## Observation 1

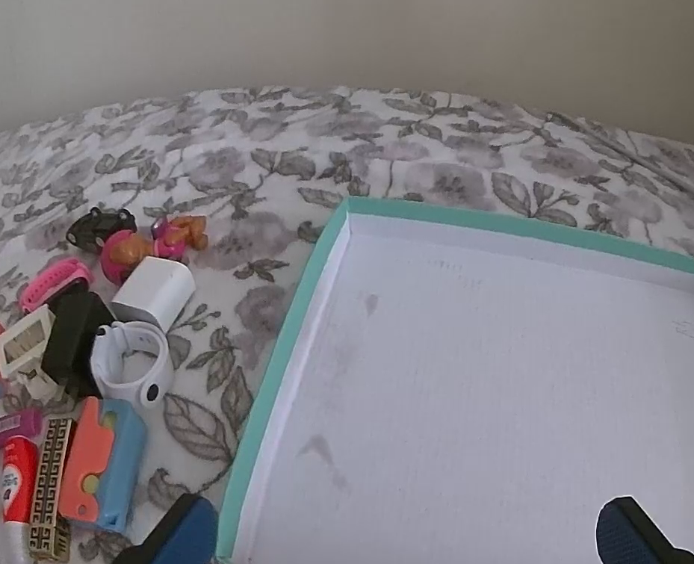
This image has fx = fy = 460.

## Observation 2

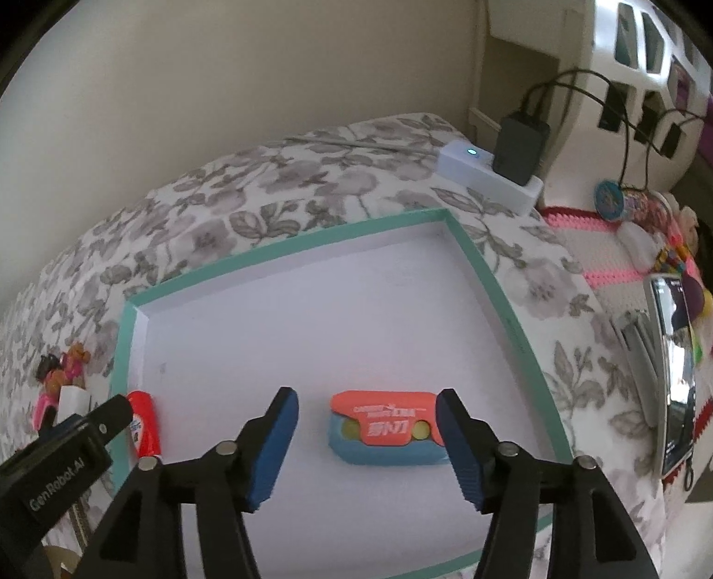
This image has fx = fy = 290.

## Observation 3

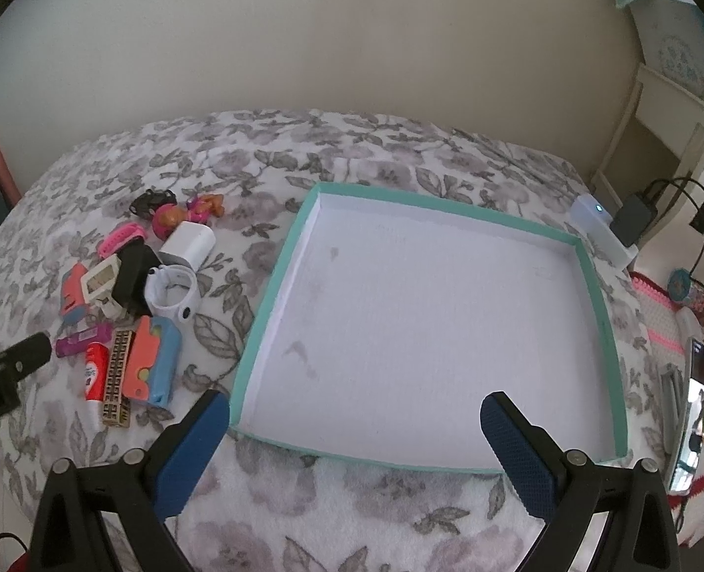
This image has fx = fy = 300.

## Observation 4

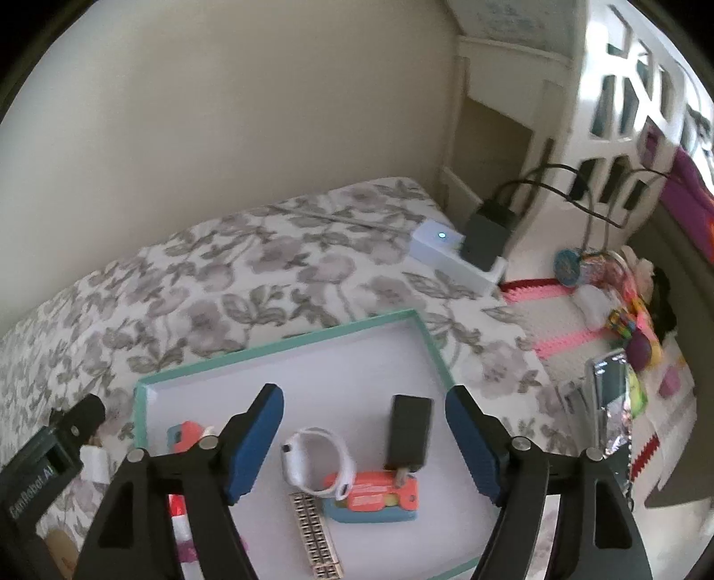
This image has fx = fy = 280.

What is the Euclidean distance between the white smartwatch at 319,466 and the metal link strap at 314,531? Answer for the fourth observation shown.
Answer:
5.7 centimeters.
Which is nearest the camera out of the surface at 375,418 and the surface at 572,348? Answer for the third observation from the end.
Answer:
The surface at 375,418.
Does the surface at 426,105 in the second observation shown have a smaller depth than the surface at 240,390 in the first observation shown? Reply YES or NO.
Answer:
NO.
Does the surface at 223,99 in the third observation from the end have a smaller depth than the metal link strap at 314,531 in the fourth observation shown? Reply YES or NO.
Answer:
NO.
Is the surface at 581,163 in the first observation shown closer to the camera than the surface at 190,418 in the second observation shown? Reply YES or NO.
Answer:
NO.
